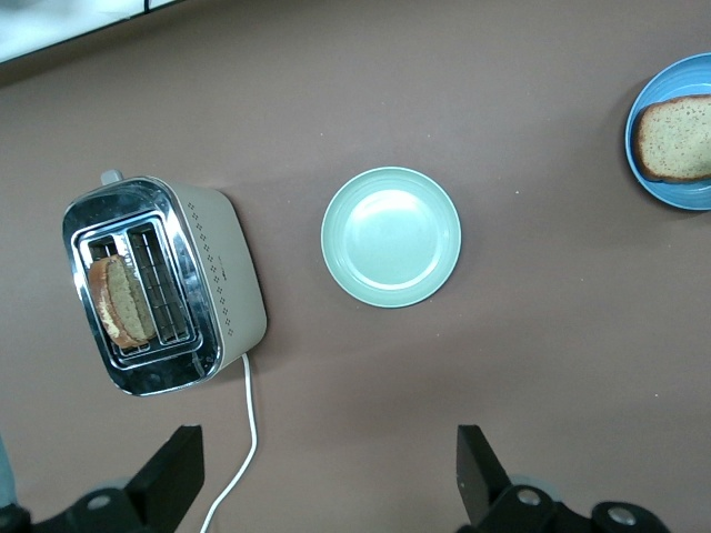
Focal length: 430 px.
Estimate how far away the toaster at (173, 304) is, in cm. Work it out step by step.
Physical size ~ 24.3 cm
Edges: (131, 177), (199, 381)
Size in the image = sqrt((199 - 131)**2 + (381 - 177)**2) = 215 px
Depth = focal length * physical size / size in the image = 430 * 24.3 / 215 = 48.6 cm
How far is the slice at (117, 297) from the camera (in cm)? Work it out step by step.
Physical size ~ 10.3 cm
Edges: (101, 259), (138, 345)
Size in the image = sqrt((138 - 101)**2 + (345 - 259)**2) = 94 px
Depth = focal length * physical size / size in the image = 430 * 10.3 / 94 = 47.1 cm
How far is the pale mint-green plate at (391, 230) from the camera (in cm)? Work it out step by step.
Physical size ~ 19.9 cm
Edges: (391, 167), (391, 307)
Size in the image = 307 - 167 = 140 px
Depth = focal length * physical size / size in the image = 430 * 19.9 / 140 = 61.1 cm
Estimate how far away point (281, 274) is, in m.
0.66
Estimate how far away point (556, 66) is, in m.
0.58
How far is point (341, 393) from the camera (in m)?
0.67
